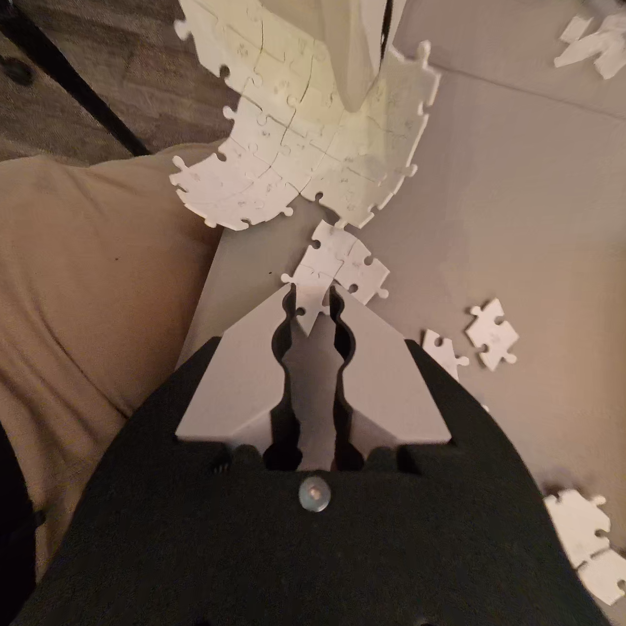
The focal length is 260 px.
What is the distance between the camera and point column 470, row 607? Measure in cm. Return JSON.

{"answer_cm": 3.8}

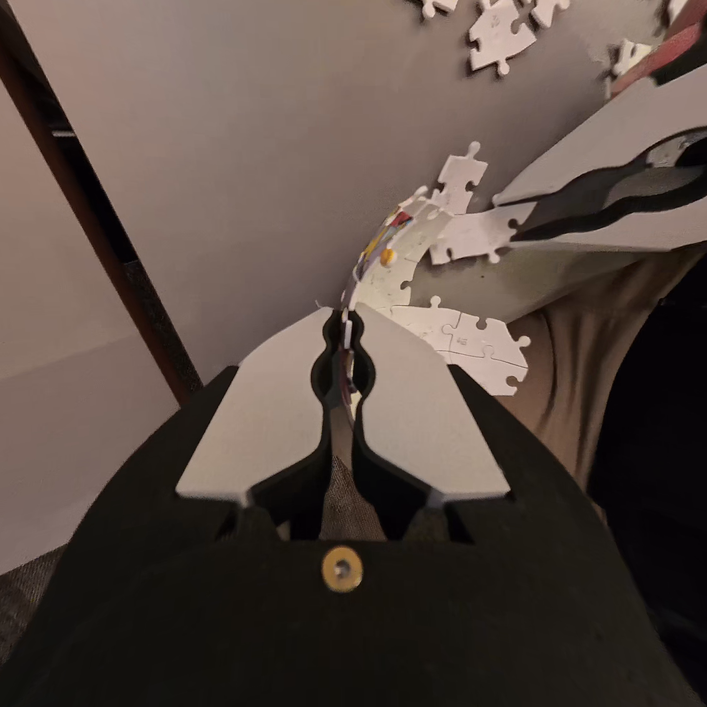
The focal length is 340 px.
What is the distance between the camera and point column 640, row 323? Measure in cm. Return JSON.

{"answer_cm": 30.5}

